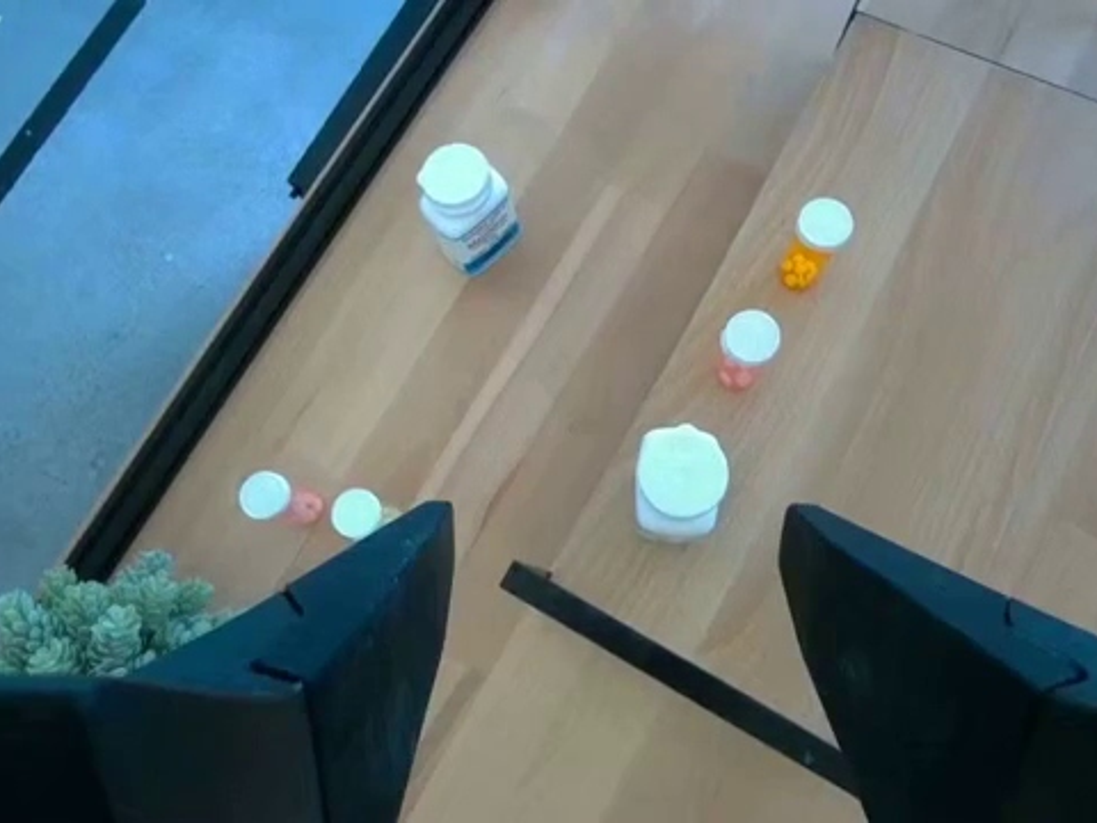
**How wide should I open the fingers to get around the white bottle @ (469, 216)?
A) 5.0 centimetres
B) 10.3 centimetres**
A) 5.0 centimetres

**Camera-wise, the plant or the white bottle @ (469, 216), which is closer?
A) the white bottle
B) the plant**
B) the plant

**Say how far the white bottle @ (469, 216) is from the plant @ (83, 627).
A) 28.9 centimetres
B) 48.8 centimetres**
A) 28.9 centimetres

